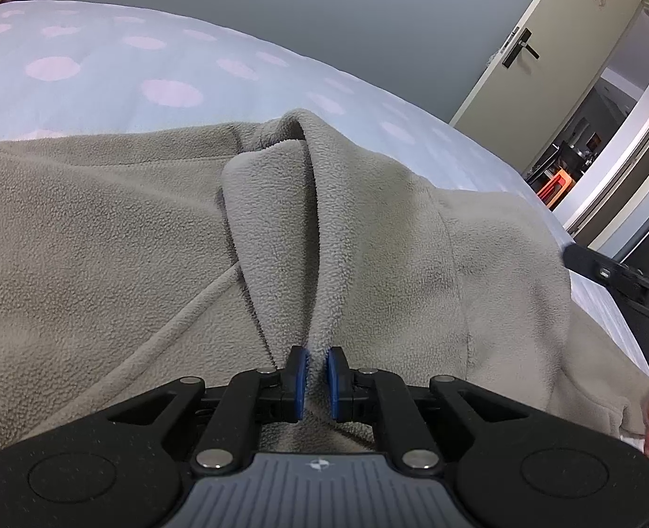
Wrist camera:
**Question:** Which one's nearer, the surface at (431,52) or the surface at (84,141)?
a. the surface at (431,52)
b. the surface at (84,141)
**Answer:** b

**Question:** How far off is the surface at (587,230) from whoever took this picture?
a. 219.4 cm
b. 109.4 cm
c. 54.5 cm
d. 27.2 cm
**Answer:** a

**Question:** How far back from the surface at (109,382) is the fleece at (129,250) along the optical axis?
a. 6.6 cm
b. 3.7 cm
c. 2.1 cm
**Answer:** b

